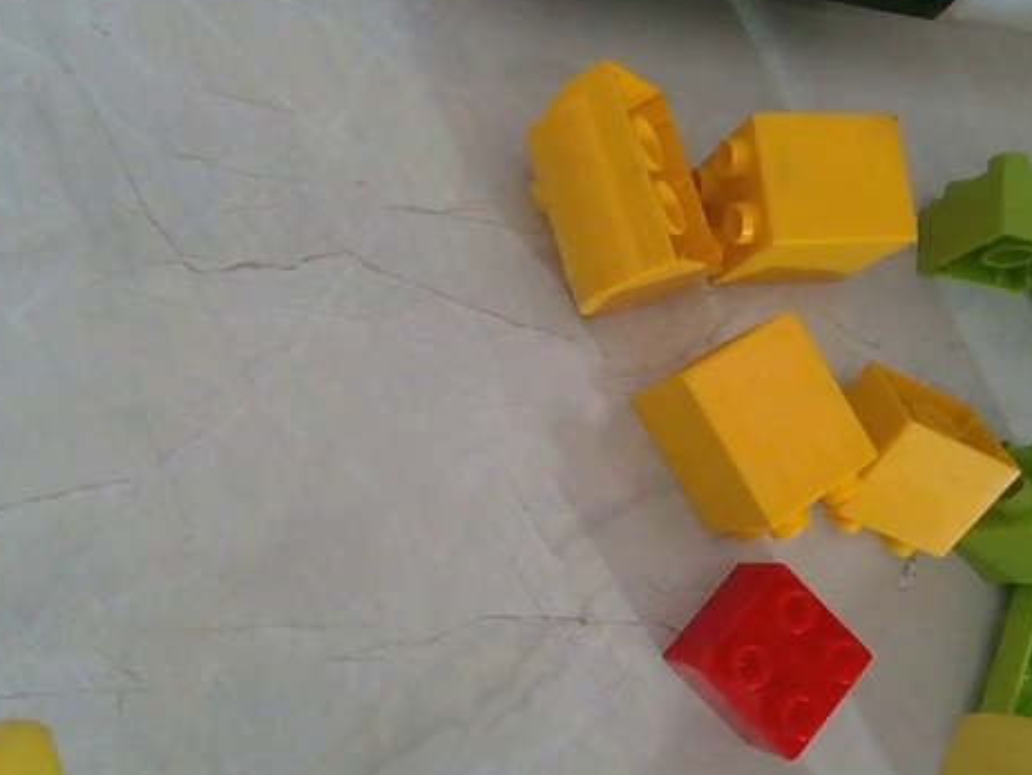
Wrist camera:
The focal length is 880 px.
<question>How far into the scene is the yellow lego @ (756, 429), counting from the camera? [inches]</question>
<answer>The yellow lego @ (756, 429) sits about 7.4in away.</answer>
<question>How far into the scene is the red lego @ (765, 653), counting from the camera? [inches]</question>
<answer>The red lego @ (765, 653) sits about 7.5in away.</answer>
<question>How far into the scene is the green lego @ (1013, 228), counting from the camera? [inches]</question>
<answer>The green lego @ (1013, 228) sits about 8.2in away.</answer>
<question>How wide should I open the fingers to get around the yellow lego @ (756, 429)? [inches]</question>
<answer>1.6in or so.</answer>
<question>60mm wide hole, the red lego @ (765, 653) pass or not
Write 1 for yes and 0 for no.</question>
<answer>1</answer>
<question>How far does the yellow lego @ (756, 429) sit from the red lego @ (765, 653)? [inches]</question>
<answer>About 1.9in, straight-line.</answer>
